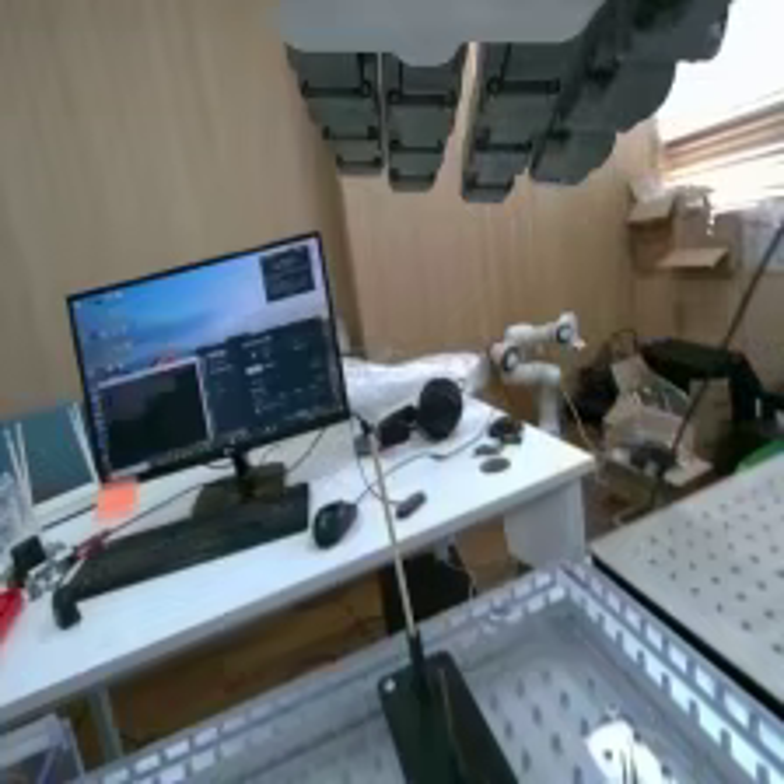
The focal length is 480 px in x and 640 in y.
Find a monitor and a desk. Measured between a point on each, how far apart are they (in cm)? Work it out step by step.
Monitor: at (218, 369), depth ≈ 101.3 cm
Desk: at (299, 579), depth ≈ 72.0 cm
Gap across the image ≈ 33.8 cm
Depth gap = 101.3 - 72.0 = 29.3 cm
Total distance = √(gap across the image² + depth gap²) = √(33.8² + 29.3²) = 44.7 cm
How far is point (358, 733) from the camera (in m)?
0.381
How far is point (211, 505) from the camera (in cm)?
99.3
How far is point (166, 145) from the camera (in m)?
2.300
